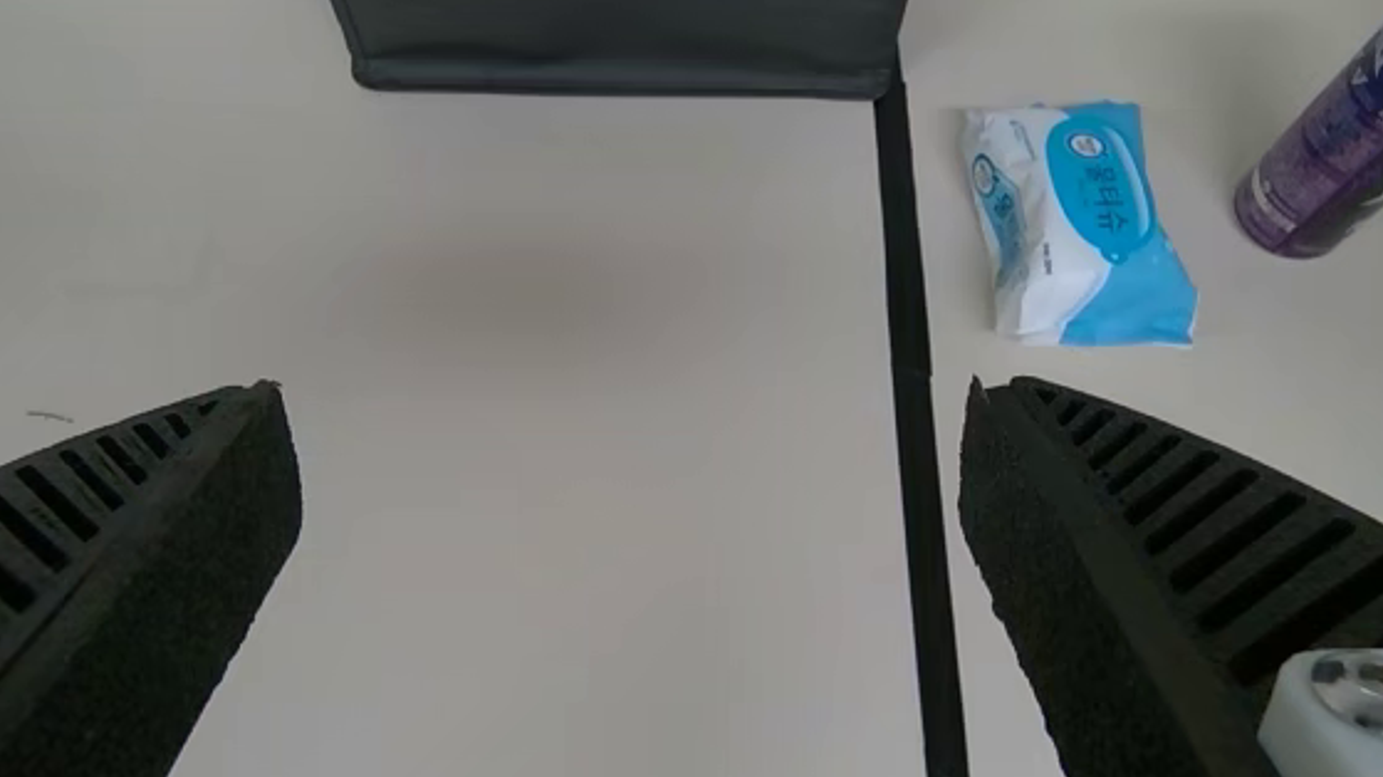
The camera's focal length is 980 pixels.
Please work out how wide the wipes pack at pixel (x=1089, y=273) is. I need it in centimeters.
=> About 7.8 cm.
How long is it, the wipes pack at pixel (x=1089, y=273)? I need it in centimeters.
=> About 11.7 cm.
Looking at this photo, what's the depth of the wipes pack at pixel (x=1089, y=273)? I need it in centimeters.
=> About 43.7 cm.
